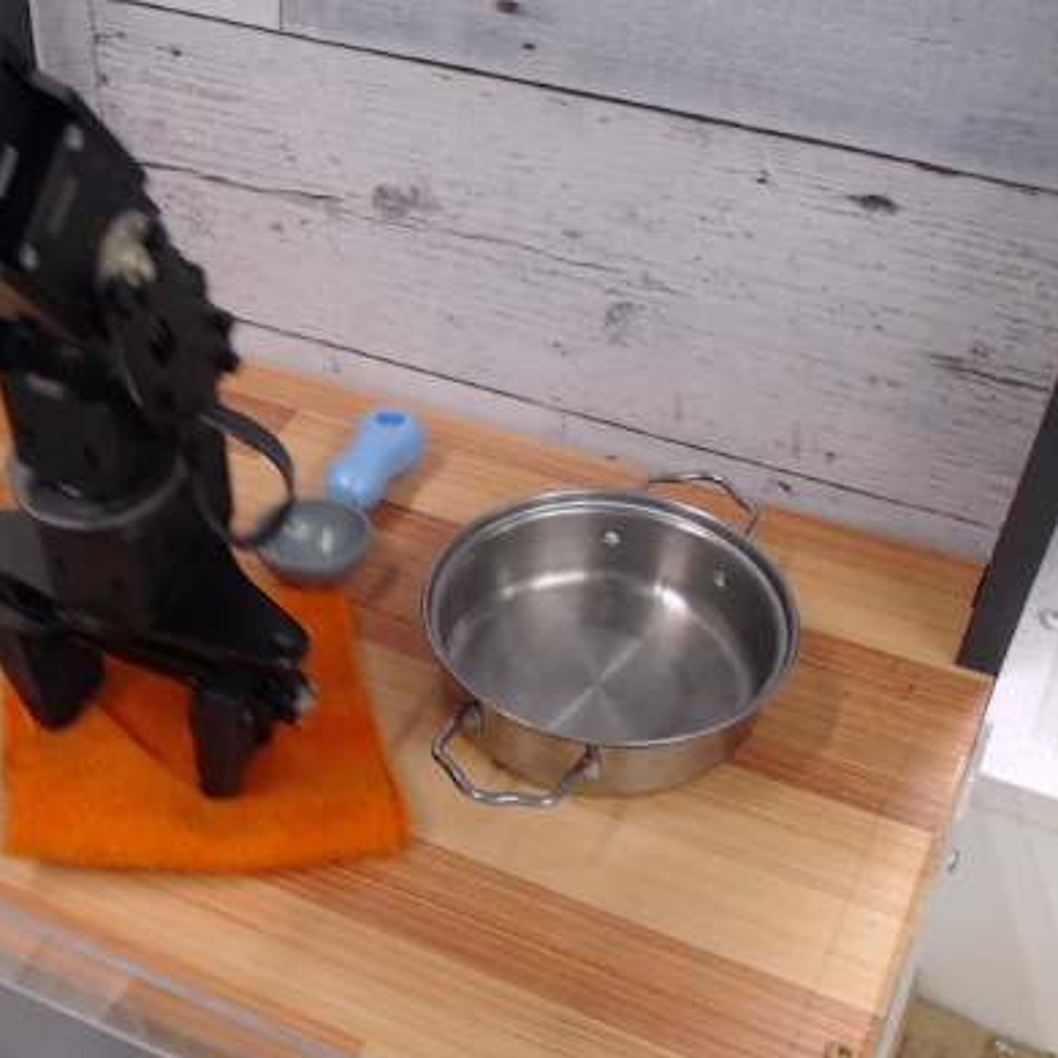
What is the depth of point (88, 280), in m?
0.303
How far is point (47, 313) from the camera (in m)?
0.297
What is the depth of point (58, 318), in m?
0.302
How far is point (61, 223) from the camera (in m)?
0.288
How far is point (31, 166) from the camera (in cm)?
28.0
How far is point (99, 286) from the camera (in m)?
0.306
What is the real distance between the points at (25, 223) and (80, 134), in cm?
1.9
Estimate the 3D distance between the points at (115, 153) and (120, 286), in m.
0.025
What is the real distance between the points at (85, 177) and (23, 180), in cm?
1.3
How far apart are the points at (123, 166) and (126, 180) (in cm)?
0.3
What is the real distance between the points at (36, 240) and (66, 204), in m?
0.009
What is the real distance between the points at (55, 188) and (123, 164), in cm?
2.3
